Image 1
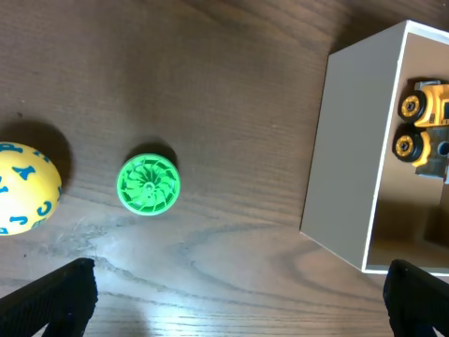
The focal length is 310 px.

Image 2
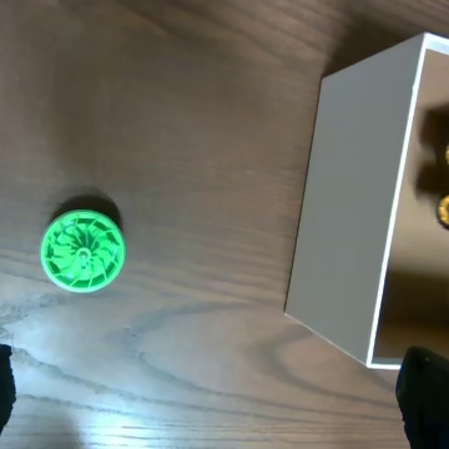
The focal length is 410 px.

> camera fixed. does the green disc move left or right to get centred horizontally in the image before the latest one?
right
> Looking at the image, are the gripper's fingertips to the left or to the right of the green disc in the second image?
right
